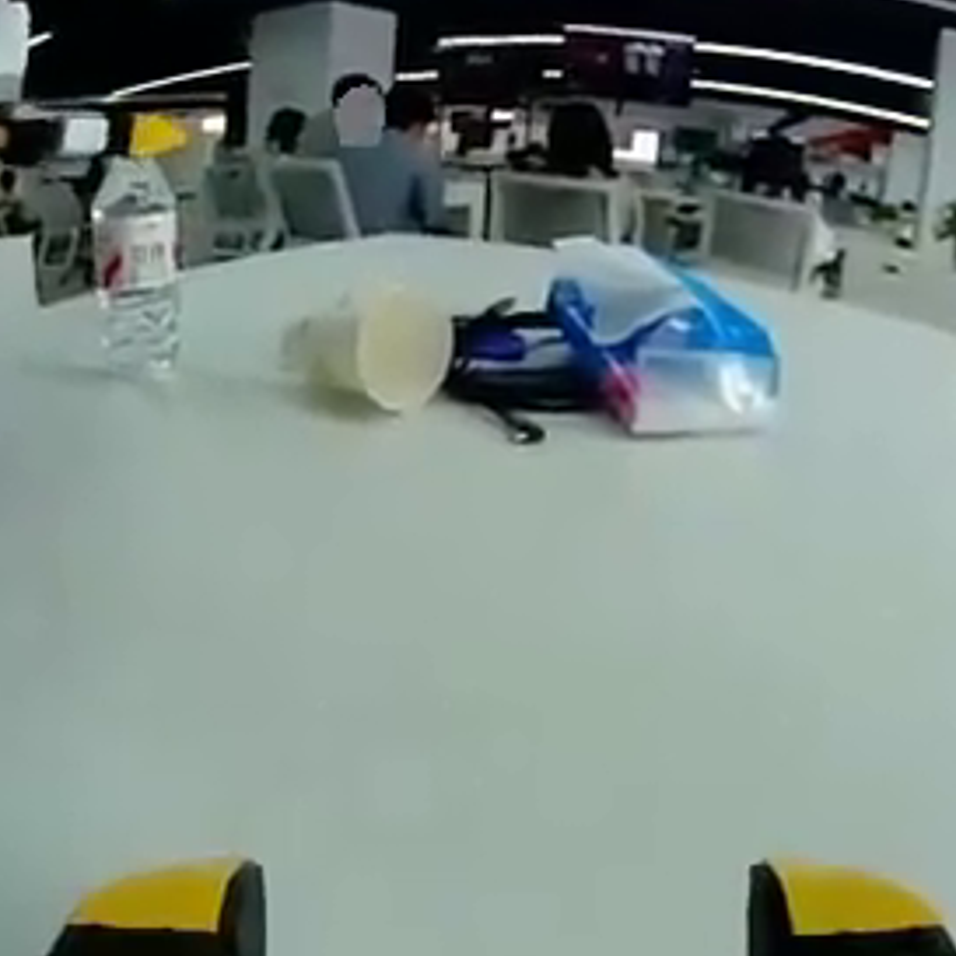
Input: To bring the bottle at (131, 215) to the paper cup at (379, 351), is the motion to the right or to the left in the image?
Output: right
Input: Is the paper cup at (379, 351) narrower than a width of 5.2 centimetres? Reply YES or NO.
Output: NO
